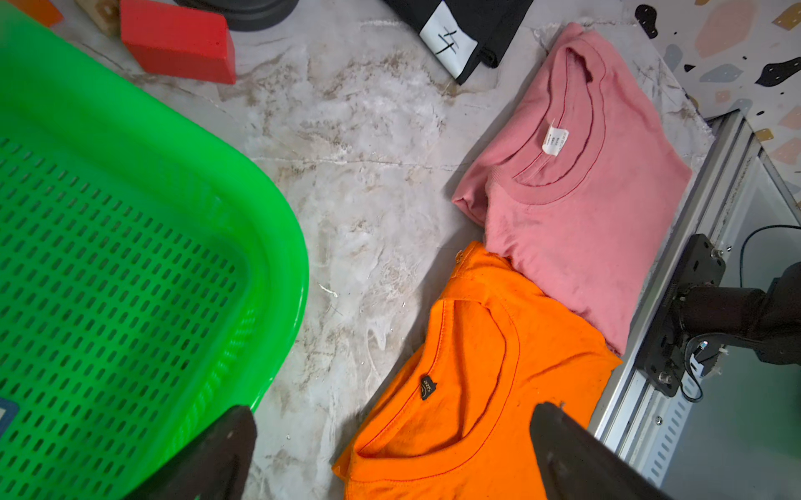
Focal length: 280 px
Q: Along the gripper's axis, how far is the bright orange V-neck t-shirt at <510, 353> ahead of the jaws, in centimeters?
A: 13.1
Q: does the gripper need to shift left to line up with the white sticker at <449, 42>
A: no
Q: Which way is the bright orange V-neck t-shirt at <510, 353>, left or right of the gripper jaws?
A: right
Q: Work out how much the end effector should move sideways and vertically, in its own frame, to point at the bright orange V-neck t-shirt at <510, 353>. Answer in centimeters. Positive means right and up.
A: [10.6, -10.2]
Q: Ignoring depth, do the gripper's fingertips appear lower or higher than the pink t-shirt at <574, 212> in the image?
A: lower
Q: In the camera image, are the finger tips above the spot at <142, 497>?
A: yes
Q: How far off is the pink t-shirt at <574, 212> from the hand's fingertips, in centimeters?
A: 28.3
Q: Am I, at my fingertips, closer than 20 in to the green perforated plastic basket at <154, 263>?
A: yes
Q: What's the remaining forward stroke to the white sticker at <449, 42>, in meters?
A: 0.253
